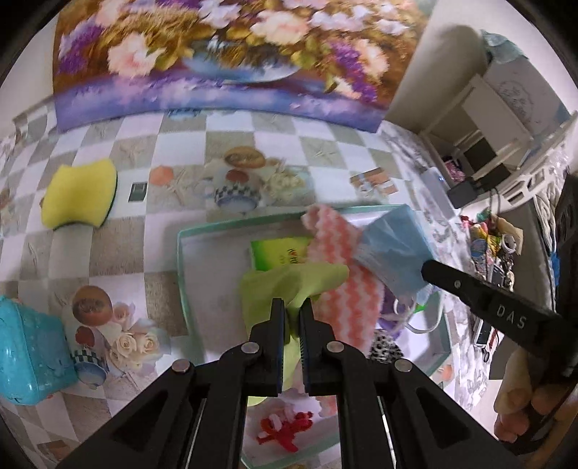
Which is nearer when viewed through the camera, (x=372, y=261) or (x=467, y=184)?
(x=372, y=261)

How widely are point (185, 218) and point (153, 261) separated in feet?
0.177

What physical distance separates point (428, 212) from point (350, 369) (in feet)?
1.294

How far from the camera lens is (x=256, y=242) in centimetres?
19.7

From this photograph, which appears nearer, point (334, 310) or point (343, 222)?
point (334, 310)

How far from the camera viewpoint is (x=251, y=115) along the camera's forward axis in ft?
0.940

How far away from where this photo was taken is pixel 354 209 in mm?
251

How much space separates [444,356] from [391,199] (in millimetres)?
255

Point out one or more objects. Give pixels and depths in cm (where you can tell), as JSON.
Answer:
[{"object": "green cloth", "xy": [289, 280]}, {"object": "tray", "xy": [182, 274], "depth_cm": 17.3}, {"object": "bench", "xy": [108, 253], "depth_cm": 16.7}]

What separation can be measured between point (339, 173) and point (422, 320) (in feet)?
0.788

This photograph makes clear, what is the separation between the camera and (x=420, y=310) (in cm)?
24.0

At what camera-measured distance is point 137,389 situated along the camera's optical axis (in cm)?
13.5

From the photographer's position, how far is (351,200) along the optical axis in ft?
0.940

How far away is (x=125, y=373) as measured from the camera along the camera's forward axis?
137mm

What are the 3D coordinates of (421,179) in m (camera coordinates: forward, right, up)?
(0.384, 0.276, 0.142)

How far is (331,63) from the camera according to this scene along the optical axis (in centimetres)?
24.7

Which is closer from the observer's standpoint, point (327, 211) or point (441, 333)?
point (327, 211)

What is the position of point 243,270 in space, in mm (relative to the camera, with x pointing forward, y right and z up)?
(205, -42, -21)
